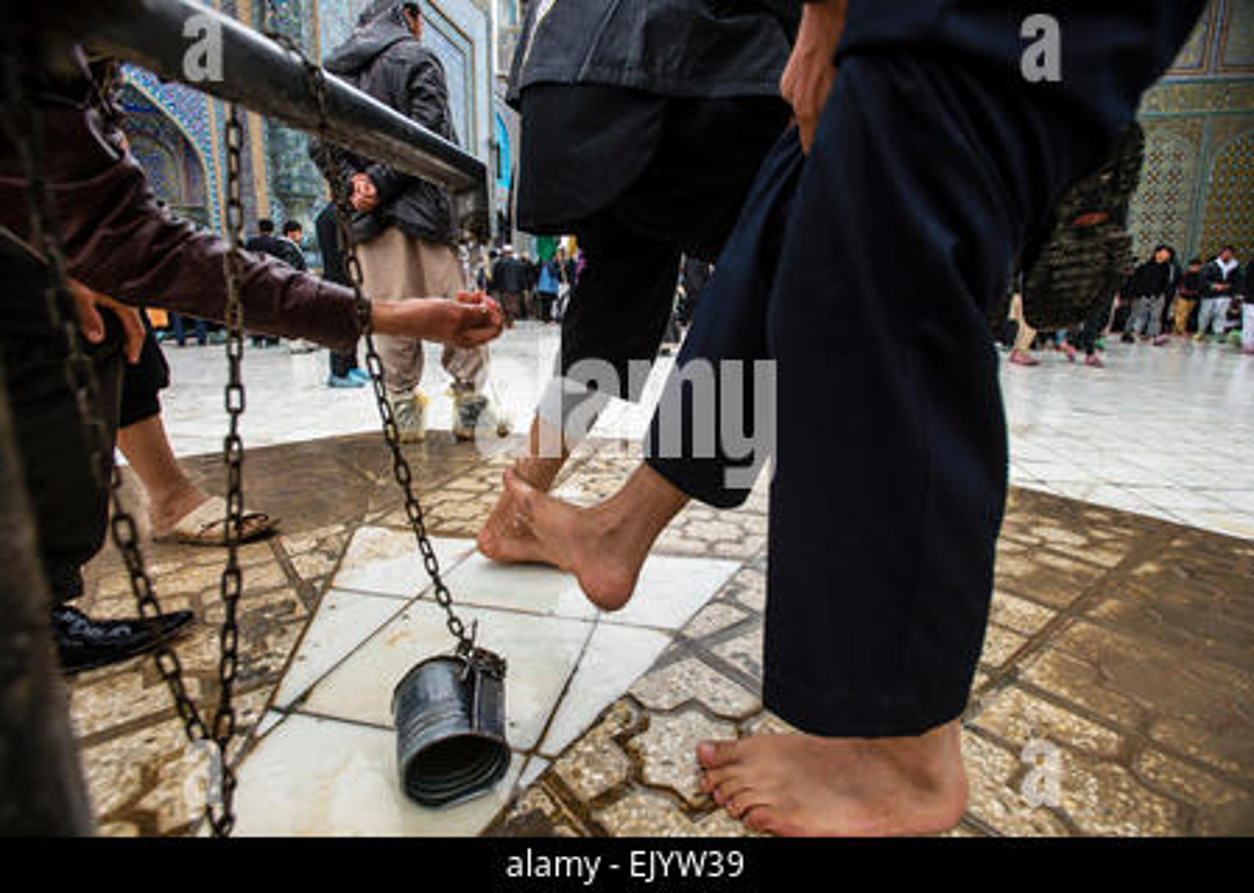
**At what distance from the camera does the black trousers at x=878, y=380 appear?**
66.1 cm

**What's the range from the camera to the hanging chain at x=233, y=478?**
68.7 cm

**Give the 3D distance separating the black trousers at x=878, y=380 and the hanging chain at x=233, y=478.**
58.5 cm

